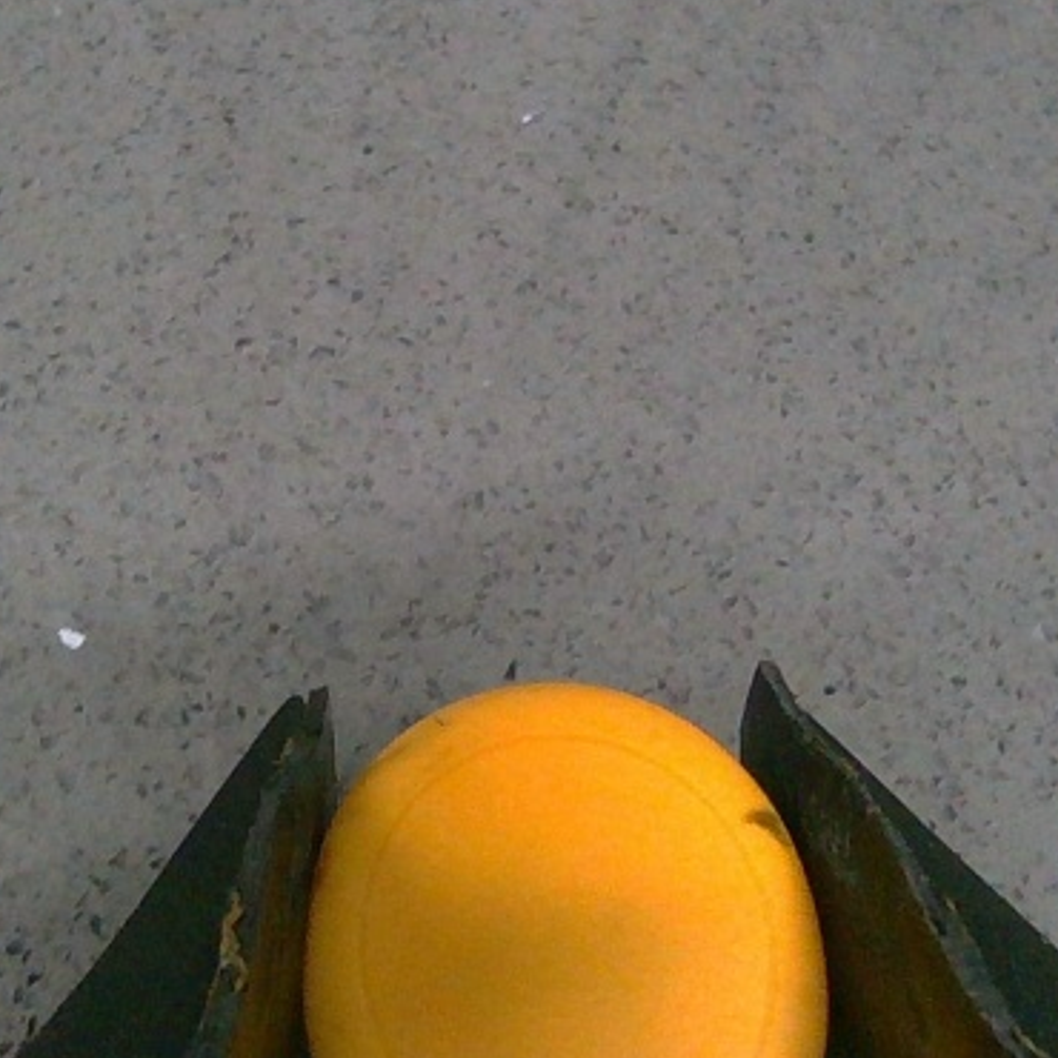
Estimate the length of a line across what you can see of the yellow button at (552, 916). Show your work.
True span ~ 3.4 cm
Opposite edges: (313, 916), (813, 916)
Span in pixels = 813 - 313 = 500 px
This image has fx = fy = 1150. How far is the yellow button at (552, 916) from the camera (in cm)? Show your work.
Distance = focal length * true span / span in pixels = 1150 * 3.4 / 500 = 7.8 cm
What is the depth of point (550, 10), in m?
0.27
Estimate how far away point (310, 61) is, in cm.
25.1
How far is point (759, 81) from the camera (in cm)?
26.7
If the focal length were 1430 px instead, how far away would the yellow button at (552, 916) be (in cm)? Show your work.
Distance = focal length * true span / span in pixels = 1430 * 3.4 / 500 = 9.7 cm
